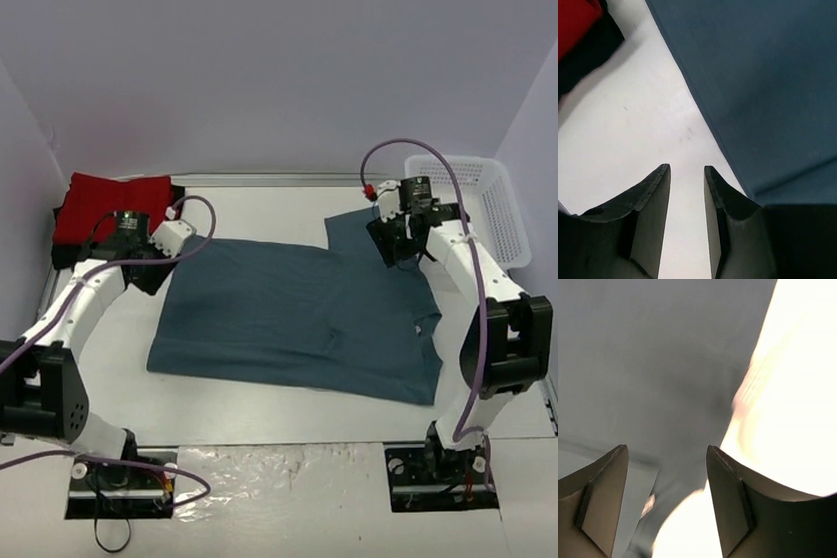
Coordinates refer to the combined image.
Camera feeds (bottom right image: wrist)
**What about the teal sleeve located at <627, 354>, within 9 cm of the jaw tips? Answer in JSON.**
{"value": false}

